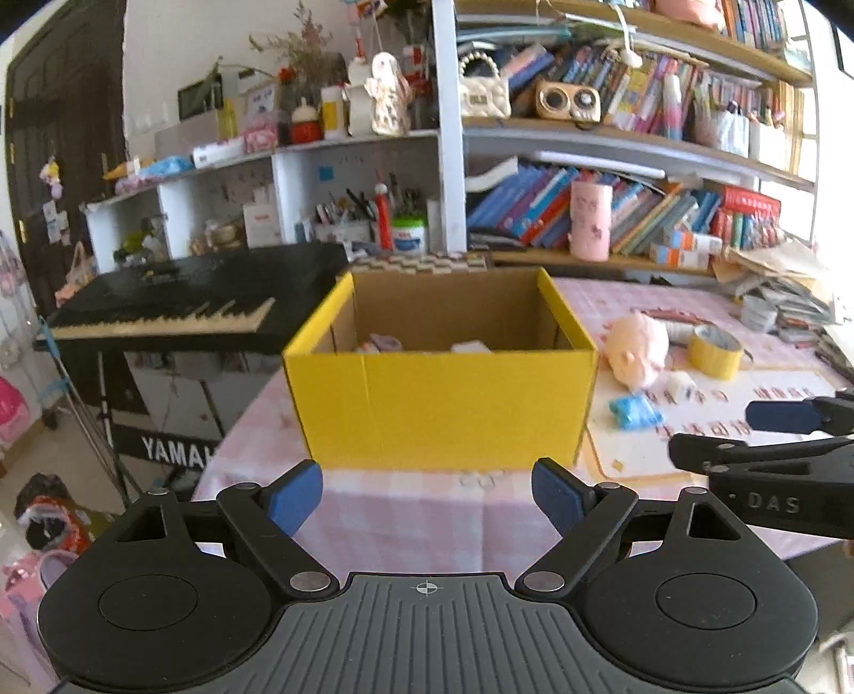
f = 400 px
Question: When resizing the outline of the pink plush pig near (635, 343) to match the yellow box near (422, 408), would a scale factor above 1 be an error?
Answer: no

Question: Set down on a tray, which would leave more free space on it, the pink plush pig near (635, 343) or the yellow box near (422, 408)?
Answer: the pink plush pig

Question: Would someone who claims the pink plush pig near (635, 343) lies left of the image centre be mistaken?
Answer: yes

